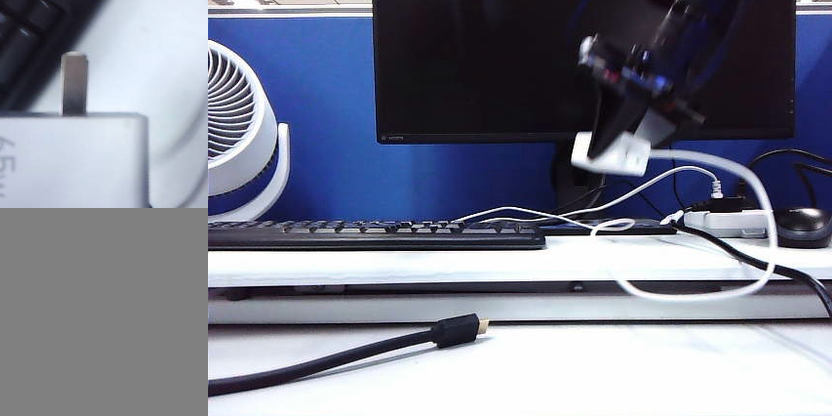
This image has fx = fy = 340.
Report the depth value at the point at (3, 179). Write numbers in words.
Eight centimetres
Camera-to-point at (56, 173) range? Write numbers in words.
Eight centimetres
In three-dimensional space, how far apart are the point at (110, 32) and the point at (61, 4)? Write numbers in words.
Three centimetres
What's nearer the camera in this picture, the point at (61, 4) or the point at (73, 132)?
The point at (73, 132)
